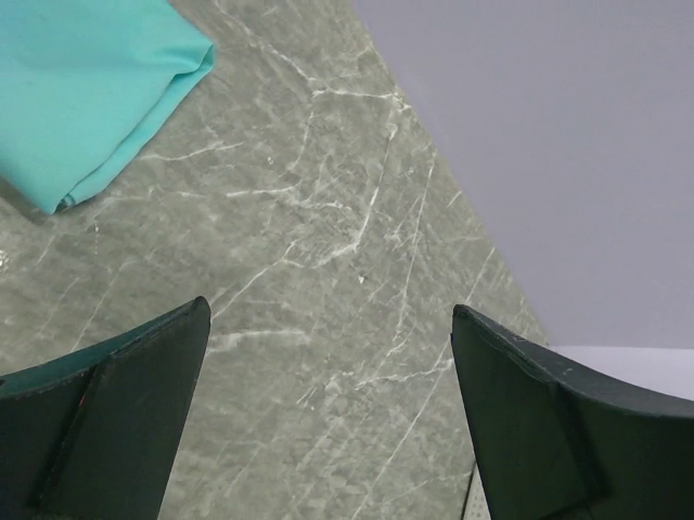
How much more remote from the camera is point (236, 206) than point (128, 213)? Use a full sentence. Relative to the camera, point (236, 206) is deeper than point (128, 213) by 7.1cm.
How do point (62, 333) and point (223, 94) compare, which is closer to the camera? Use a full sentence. When point (62, 333) and point (223, 94) are compared by distance to the camera, the closer is point (62, 333).
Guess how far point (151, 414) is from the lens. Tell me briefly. In camera coordinates, point (151, 414) has a depth of 10.7cm.
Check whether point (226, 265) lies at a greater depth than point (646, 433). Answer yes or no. yes
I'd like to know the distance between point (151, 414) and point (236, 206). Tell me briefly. Going straight from point (151, 414) to point (236, 206) covers 30.4cm.
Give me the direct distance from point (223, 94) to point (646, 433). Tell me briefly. The Euclidean distance from point (223, 94) to point (646, 433) measures 41.3cm.
